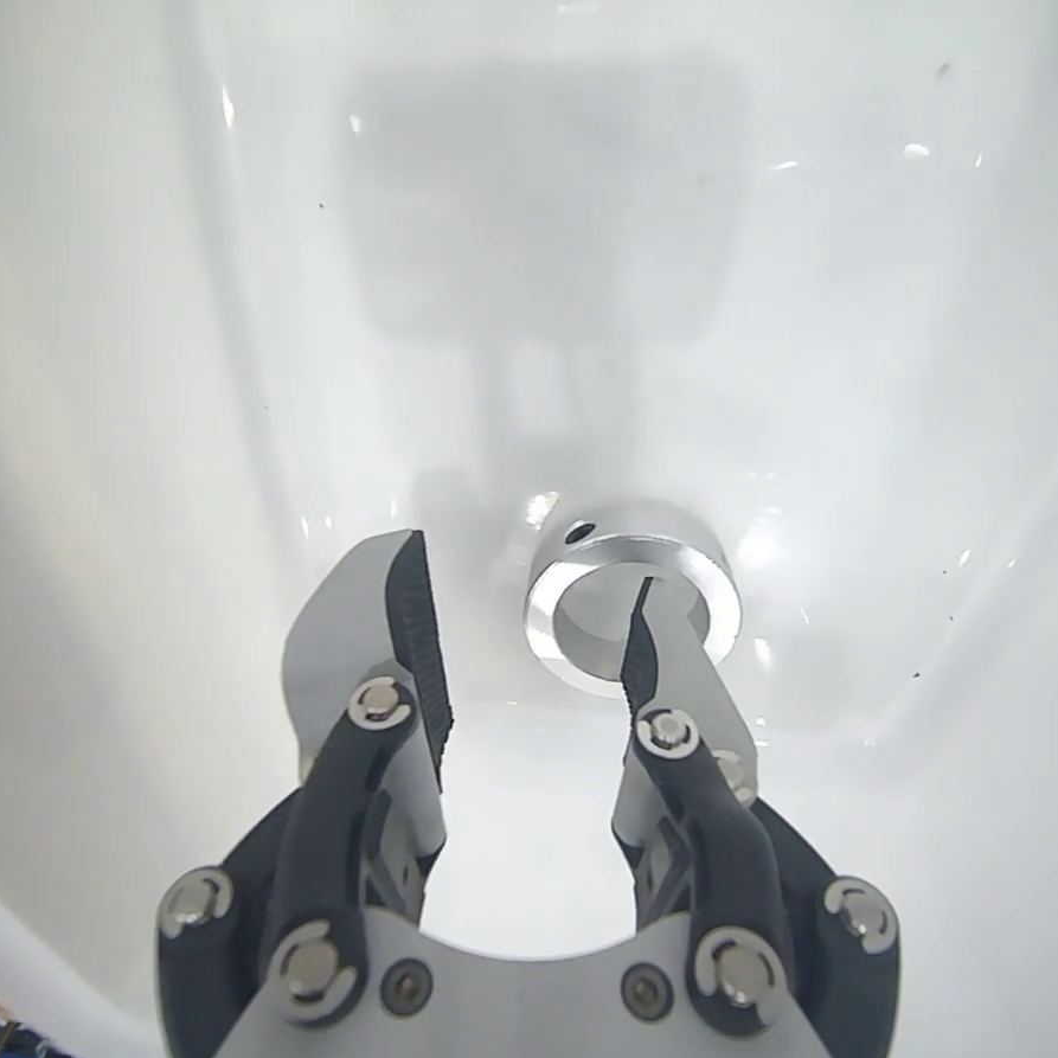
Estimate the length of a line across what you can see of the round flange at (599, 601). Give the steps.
Physical span ≈ 4.7 cm
Edges: (525, 626), (726, 559)
Apparent span = √((726 − 525)² + (626 − 559)²) = 212 px
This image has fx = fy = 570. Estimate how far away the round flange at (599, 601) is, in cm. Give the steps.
Distance from the camera = focal length × physical span ÷ apparent span = 570 × 4.7 ÷ 212 = 12.6 cm
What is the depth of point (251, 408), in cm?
12.5
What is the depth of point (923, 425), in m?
0.113
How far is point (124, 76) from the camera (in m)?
0.091
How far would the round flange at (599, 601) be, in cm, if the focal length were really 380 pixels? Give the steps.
Distance from the camera = focal length × physical span ÷ apparent span = 380 × 4.7 ÷ 212 = 8.4 cm
